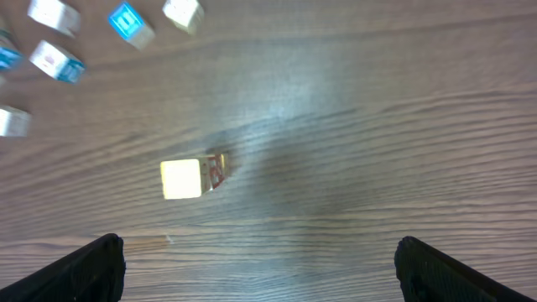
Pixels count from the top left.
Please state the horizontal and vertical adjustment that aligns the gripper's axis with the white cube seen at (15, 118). 303 mm left; 29 mm down
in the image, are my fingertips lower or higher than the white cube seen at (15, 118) lower
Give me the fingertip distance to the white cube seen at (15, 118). 385 mm
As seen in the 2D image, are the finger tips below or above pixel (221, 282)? above
